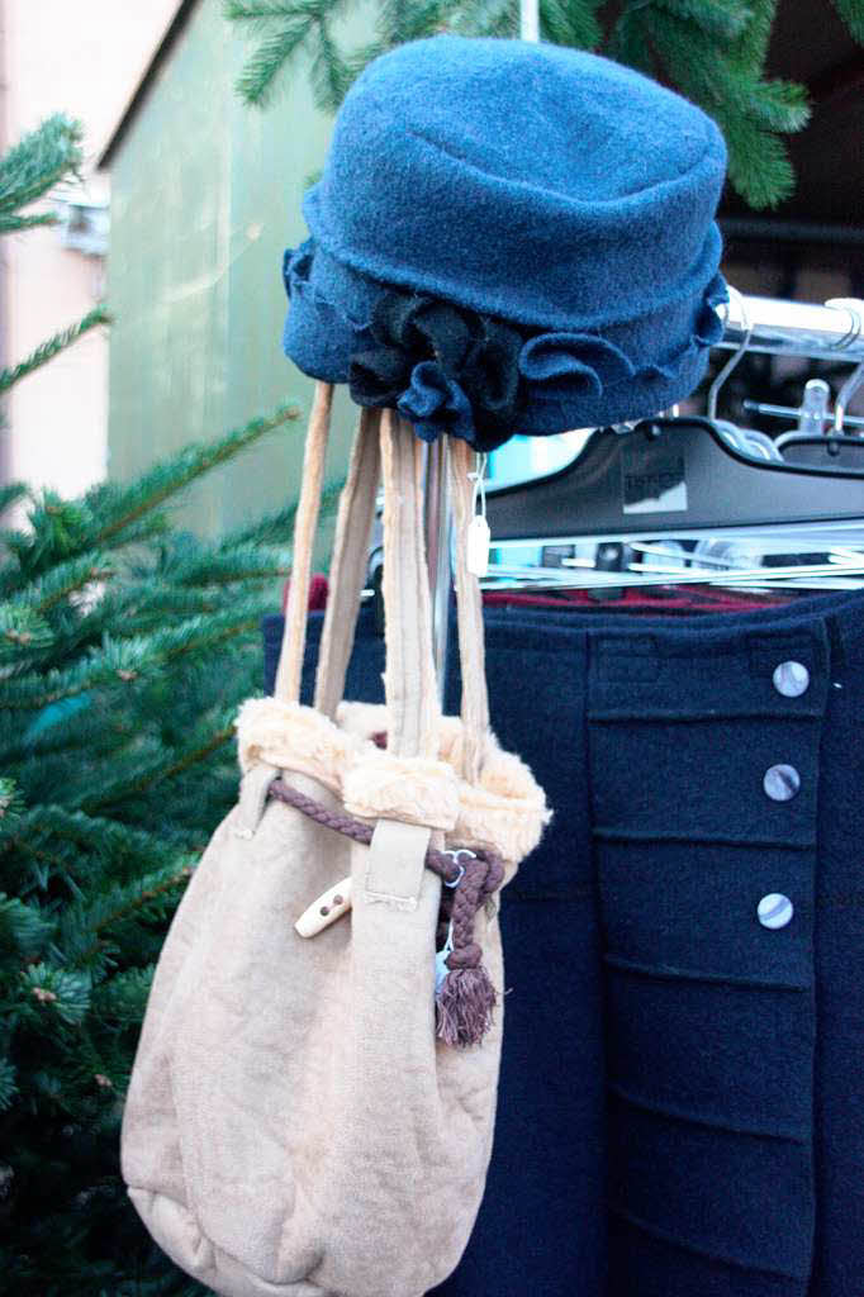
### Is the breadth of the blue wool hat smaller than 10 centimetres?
no

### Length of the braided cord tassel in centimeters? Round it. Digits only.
11

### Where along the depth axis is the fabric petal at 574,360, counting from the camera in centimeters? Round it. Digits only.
95

